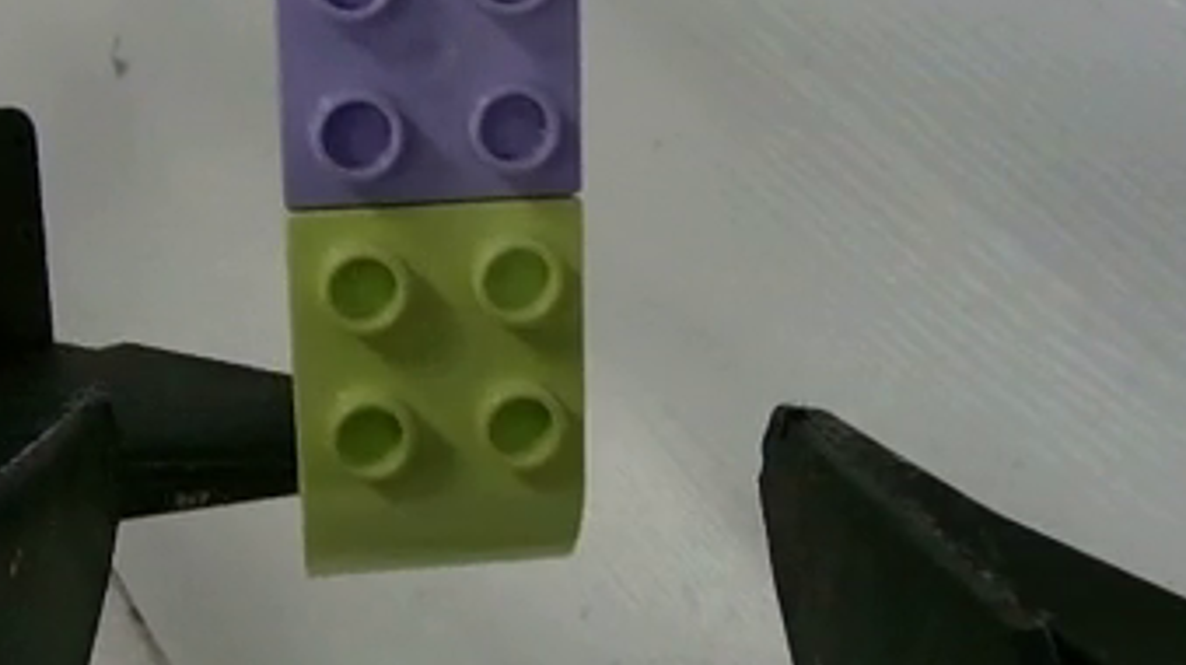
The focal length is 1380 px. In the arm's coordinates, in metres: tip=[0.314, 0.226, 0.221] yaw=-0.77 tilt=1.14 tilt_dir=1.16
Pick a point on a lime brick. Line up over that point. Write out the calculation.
Lime brick: pixel (439, 390)
Going straight down, the gripper lands at: (435, 432)
Error right in the picture ≈ 0.001 m
Error up in the picture ≈ 0.005 m
Picture right, in the arm's axes = (cos(yaw), sin(yaw)) = (cos(-0.77), sin(-0.77)) = (0.718, -0.696)
Picture up, in the arm's axes = (-sin(yaw), cos(yaw)) = (0.696, 0.718)
Move = error right × picture right + error up × picture up = 0.001 × (0.718, -0.696) + 0.005 × (0.696, 0.718) = (0.004, 0.003) m
Target = tip + move = (0.314, 0.226) + (0.004, 0.003) = (0.318, 0.229) m
Distance to move = √(0.004² + 0.003²) = 0.005 m
Lined up already (within 0.02 m)? 0.005 < 0.02, so yes
